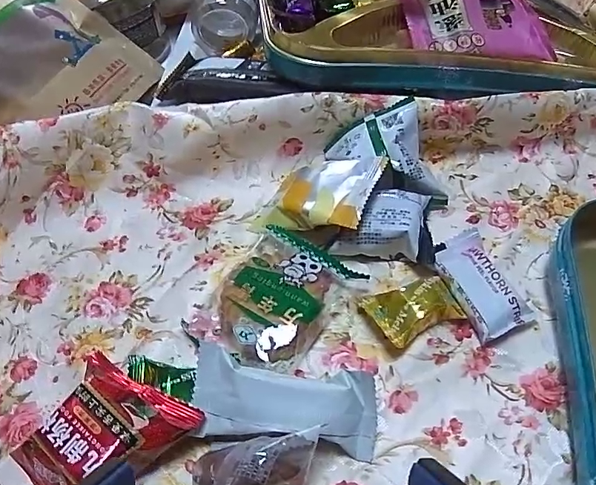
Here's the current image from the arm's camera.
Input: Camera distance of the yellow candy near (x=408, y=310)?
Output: 26 centimetres
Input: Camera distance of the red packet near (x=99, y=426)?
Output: 21 centimetres
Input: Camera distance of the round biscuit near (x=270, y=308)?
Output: 25 centimetres
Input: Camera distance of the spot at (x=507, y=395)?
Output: 24 centimetres
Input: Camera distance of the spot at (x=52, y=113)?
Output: 32 centimetres
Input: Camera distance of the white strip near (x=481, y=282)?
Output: 27 centimetres
